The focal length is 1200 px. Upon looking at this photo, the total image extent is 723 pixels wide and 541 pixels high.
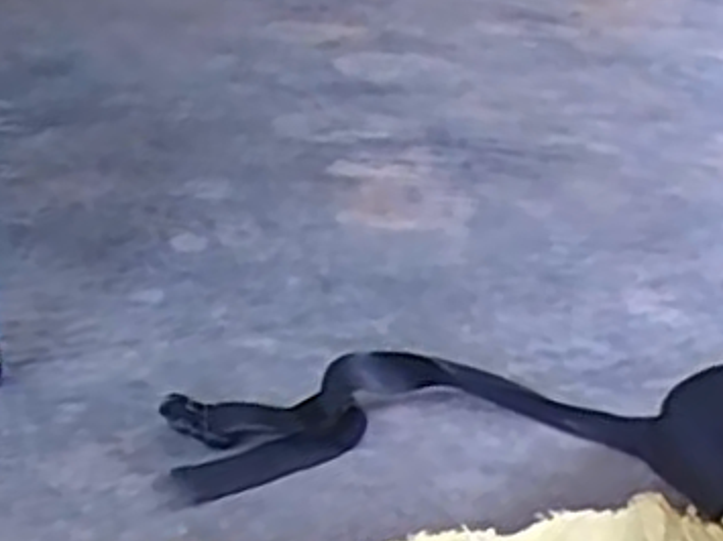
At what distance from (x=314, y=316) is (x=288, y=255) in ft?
0.30

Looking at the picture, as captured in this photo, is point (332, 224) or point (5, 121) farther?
point (5, 121)

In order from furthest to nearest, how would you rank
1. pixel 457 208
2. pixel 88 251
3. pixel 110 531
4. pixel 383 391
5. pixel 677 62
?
pixel 677 62
pixel 457 208
pixel 88 251
pixel 383 391
pixel 110 531

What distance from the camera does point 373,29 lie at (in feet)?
5.20

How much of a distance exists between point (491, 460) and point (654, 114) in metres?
0.77

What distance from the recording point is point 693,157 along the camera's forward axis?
4.330 ft

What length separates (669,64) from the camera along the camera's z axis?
5.304 ft

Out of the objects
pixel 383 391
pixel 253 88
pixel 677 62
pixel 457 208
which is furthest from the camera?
pixel 677 62

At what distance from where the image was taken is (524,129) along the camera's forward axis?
1.35 metres

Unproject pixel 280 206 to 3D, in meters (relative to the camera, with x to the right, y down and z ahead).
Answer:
(-0.074, -0.058, 1.085)

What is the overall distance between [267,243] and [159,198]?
12.6 centimetres

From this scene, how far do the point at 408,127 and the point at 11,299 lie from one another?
539 mm

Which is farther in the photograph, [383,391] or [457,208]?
[457,208]

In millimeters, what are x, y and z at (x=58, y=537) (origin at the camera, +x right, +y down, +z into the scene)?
(-171, 151, 672)

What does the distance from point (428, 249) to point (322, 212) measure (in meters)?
0.11

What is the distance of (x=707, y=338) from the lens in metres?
0.96

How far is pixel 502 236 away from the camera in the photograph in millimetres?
1087

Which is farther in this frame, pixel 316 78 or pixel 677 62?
pixel 677 62

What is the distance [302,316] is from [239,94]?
465 millimetres

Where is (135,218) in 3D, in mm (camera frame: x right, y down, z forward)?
(-197, -45, 1039)

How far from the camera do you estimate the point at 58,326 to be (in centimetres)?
87.2

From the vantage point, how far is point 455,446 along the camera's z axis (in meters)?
0.79

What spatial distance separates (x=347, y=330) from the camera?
0.91 metres
